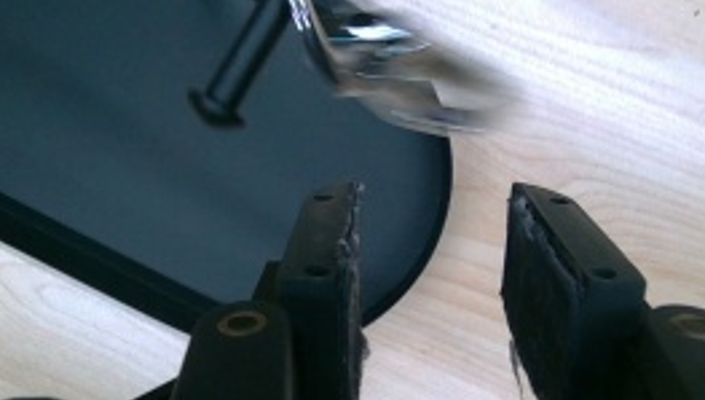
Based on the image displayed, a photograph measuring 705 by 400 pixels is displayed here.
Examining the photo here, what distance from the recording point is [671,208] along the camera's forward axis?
0.871ft

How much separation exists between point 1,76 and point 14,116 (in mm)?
19

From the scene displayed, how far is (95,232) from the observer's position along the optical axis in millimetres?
278

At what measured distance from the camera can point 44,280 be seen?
0.918 ft

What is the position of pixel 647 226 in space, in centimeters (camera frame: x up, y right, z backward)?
(-1.3, 13.9, -26.6)

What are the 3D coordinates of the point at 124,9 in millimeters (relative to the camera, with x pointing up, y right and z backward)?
(87, -104, -275)

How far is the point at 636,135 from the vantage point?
266 mm

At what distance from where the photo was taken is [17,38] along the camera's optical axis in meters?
0.279

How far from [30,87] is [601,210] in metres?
0.272

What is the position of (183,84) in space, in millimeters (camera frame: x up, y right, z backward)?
(53, -77, -275)

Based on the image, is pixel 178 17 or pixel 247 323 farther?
pixel 178 17

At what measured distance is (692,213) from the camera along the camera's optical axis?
26.5 cm

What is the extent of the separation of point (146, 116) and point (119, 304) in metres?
0.088

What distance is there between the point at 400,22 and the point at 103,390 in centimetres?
22.1

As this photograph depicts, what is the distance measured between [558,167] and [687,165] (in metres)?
0.061

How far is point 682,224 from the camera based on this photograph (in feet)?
0.870

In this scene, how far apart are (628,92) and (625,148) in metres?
0.026

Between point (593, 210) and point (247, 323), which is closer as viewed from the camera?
point (247, 323)

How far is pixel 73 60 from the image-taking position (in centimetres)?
27.8

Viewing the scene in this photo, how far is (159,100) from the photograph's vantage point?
0.276 m
